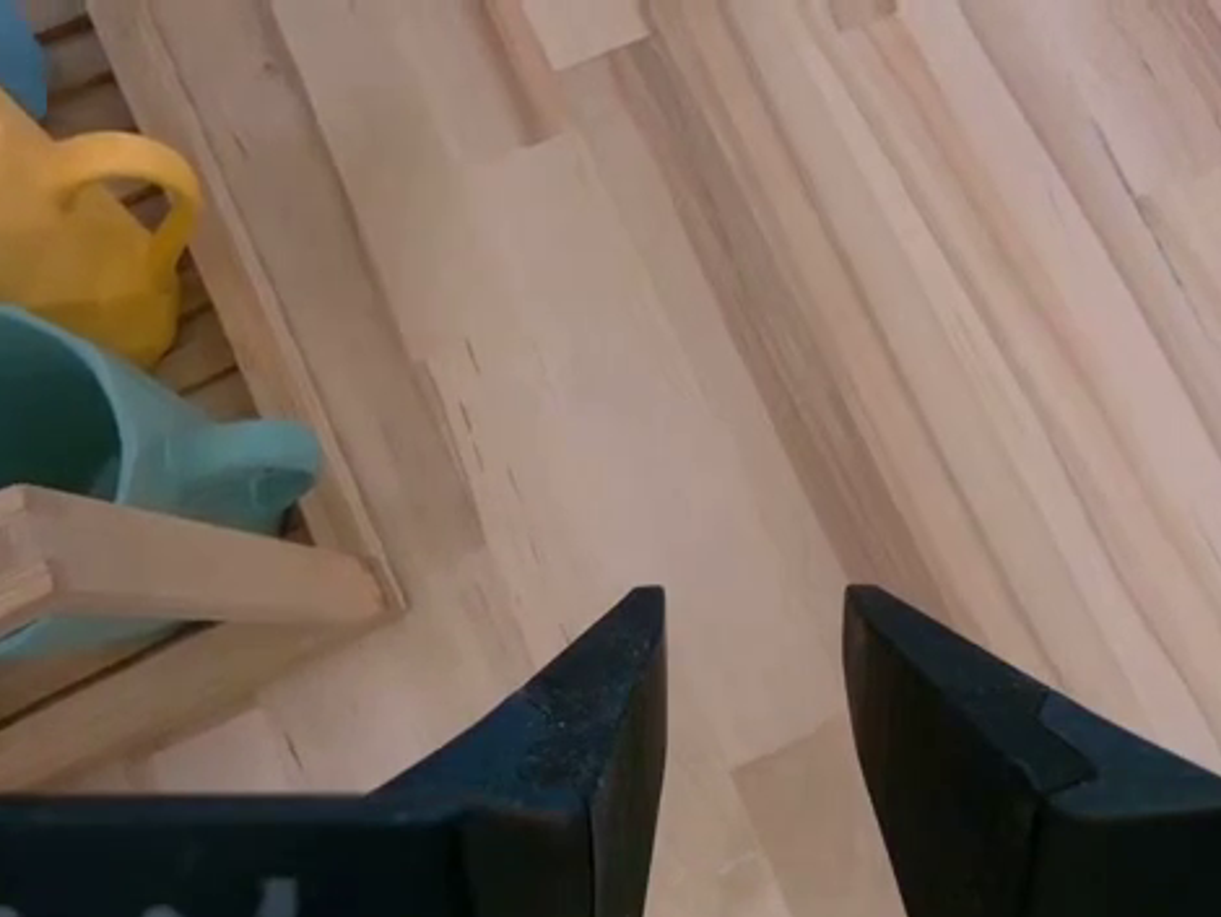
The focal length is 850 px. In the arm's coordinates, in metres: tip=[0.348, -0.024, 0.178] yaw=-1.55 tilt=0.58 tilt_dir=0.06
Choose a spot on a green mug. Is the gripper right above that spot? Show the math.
Green mug: at (16, 414)
Going straight down, the gripper lands at: (731, 647)
Error right in the image ≈ -0.202 m
Error up in the image ≈ 0.062 m
Image right, in the arm's axes = (cos(yaw), sin(yaw)) = (cos(-1.55), sin(-1.55)) = (0.021, -1.000)
Image up, in the arm's axes = (-sin(yaw), cos(yaw)) = (1.000, 0.021)
Move = error right × image right + error up × image up = -0.202 × (0.021, -1.000) + 0.062 × (1.000, 0.021) = (0.058, 0.203) m
Goal = tip + move = (0.348, -0.024) + (0.058, 0.203) = (0.406, 0.179) m
Length of the move = √(0.058² + 0.203²) = 0.211 m
Lined up (within 0.02 m)? 0.211 ≥ 0.02, so no
